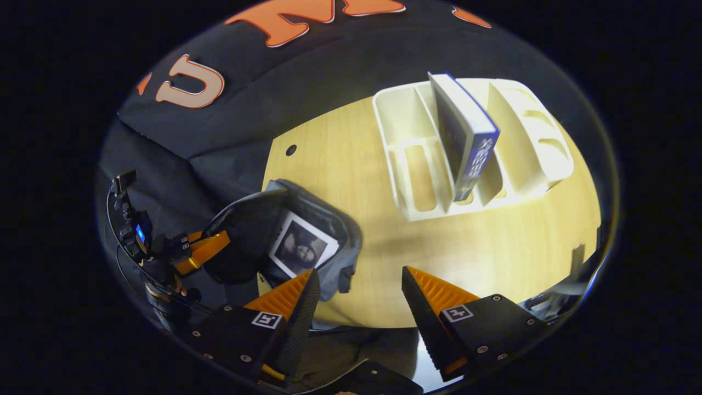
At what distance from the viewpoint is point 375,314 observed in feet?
1.034

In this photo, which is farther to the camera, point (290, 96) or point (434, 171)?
point (290, 96)

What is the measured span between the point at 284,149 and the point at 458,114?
0.625m

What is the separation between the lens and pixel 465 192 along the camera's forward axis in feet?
0.841

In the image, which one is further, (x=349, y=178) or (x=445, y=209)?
(x=349, y=178)

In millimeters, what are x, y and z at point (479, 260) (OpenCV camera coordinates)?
(250, 130, 260)

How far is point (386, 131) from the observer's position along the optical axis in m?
0.289

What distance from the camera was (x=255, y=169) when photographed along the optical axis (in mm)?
694

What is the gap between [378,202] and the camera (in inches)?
15.73

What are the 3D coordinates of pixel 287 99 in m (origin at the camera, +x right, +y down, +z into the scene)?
(-0.213, -0.380, 0.452)

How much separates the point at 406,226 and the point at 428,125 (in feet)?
0.852

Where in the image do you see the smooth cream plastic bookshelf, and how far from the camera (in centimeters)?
(406, 137), 37.9 centimeters

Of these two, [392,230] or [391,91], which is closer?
[391,91]

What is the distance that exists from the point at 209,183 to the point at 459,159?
885 millimetres

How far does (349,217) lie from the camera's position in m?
0.411

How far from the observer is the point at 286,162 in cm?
59.1

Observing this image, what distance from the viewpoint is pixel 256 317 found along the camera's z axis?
0.205 ft

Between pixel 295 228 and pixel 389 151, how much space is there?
1.026ft

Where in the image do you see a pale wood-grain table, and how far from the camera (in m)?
(362,164), 0.450 m
